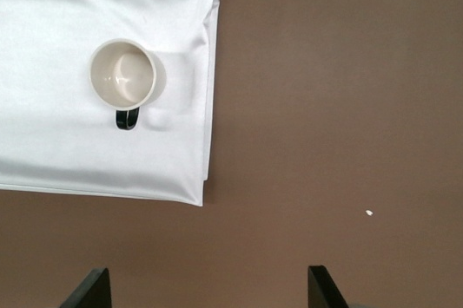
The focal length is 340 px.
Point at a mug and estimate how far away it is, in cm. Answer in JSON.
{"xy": [122, 69], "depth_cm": 53.0}
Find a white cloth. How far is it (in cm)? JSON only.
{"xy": [34, 130], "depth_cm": 54.8}
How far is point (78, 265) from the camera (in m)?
0.59
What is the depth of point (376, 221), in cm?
56.1
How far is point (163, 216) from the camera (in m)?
0.57
